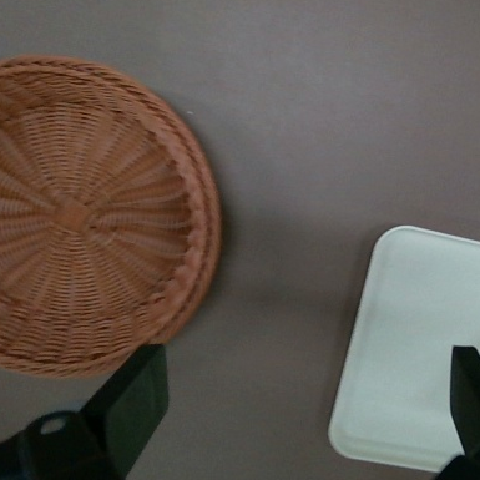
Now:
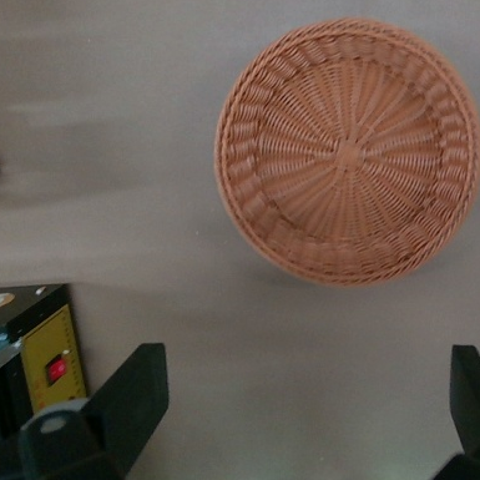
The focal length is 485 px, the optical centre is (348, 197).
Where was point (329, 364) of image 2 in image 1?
out of view
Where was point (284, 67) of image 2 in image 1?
[23, 92]
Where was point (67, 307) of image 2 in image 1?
out of view
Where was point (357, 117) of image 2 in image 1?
[100, 177]
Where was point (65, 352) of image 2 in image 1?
out of view
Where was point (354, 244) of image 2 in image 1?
[52, 321]
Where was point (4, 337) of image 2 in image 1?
out of view
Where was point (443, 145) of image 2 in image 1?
[189, 240]
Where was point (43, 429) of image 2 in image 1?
on the gripper
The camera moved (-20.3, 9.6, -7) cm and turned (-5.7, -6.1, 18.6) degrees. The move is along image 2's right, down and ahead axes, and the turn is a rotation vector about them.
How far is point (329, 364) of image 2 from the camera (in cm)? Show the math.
In image 1: out of view, so can't triangulate
Depth by eye ≈ 63.4 cm
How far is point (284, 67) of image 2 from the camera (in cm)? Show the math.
In image 1: (23, 92)
Lens distortion: small
With the camera's turn undone = (23, 92) rotated by (5.7, 6.1, -18.6) degrees = (66, 147)
Parallax in x = 66 - 284 = -218 px
Pixels from centre = 66 - 348 = -282 px
Depth = (focal length * move right - pixels from centre * move ahead) / parallax = (485 * (-20.3) - (-282) * (-7)) / (-218) = (-9845.5 - 1974) / (-218) = -11819.5 / (-218) = 54.2 cm
